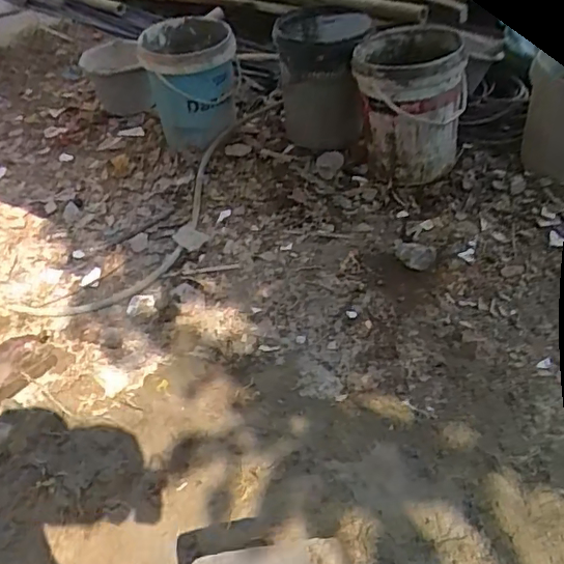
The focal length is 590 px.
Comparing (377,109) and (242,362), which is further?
(377,109)

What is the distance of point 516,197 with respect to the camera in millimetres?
1716

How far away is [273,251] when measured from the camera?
66.02 inches

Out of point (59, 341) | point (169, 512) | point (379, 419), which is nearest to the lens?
point (169, 512)

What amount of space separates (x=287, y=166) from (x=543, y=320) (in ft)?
3.18

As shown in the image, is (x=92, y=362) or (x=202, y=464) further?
(x=92, y=362)

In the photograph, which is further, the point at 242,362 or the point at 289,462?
the point at 242,362

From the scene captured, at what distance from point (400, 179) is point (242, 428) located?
36.40 inches

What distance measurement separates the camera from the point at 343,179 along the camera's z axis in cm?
184.9

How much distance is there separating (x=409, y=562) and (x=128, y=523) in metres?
0.52

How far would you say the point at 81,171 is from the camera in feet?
7.03

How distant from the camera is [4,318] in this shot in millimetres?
1614

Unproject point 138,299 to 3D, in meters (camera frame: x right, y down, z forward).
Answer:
(-0.395, 0.047, 1.614)

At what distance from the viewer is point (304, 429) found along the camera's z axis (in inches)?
48.06

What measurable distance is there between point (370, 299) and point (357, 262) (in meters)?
0.13

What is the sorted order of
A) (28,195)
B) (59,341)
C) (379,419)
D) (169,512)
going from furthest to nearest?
(28,195) → (59,341) → (379,419) → (169,512)

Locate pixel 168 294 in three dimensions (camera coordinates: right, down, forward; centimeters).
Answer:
(-31.3, 3.6, 161.5)

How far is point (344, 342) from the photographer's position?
1.40m

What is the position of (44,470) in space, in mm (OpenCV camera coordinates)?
(-488, 386, 1201)

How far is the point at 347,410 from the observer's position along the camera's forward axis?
4.113 ft

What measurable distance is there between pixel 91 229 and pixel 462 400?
4.106 ft

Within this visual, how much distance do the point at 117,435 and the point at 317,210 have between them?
87.6 cm

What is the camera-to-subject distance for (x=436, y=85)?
1564 mm
